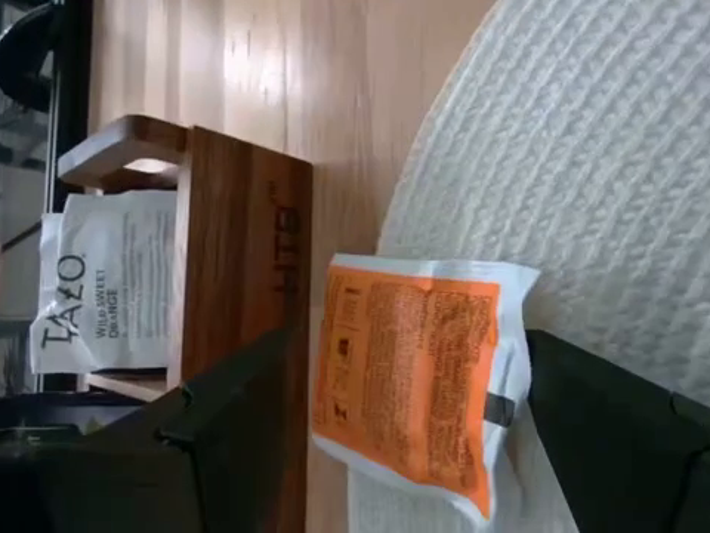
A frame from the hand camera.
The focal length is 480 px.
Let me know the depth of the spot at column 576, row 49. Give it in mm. around 116 mm
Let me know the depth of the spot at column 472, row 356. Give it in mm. around 117 mm
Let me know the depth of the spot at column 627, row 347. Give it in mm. around 100 mm
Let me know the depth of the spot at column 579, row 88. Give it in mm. around 115 mm
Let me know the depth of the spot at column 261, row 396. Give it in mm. around 83 mm
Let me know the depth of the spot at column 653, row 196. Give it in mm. around 101 mm
